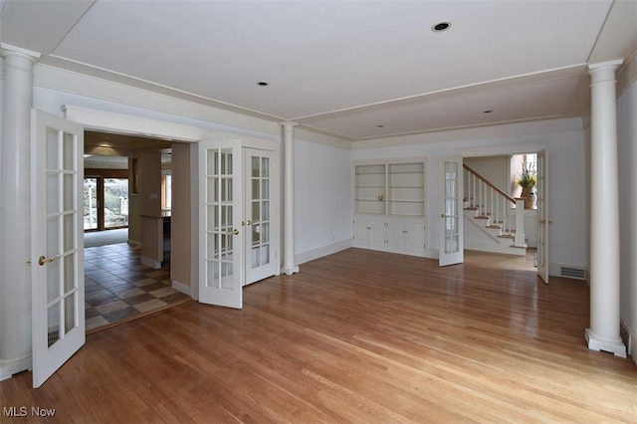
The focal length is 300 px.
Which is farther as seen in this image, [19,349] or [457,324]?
[457,324]

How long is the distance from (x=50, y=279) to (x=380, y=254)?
587cm

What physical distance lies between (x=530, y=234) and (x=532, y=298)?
4.37 m

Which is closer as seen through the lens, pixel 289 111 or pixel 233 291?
pixel 233 291

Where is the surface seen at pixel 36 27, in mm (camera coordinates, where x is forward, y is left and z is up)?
(2191, 2045, 1338)

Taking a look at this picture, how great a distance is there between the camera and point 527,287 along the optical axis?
15.5 feet

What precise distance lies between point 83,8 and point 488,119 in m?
5.63

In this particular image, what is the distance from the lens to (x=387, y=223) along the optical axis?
739 centimetres

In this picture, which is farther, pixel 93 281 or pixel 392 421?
pixel 93 281

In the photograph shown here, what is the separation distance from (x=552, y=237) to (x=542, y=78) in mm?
3392

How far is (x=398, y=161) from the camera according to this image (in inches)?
281

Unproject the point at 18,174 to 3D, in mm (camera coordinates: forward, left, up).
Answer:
(2488, 2469, 307)

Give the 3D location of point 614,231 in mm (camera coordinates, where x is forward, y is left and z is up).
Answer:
(2785, -2727, -179)

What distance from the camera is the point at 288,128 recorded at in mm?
5422

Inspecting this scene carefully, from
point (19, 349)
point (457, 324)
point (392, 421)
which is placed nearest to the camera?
point (392, 421)

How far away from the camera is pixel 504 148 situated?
5824 mm

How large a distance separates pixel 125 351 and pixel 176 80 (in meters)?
2.83

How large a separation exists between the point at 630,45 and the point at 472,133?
3.73m

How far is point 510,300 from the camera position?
164 inches

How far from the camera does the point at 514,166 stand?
842 cm

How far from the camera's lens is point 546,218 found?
4.87m

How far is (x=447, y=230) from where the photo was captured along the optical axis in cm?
616

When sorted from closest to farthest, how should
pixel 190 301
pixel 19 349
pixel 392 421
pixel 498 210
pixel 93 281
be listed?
1. pixel 392 421
2. pixel 19 349
3. pixel 190 301
4. pixel 93 281
5. pixel 498 210
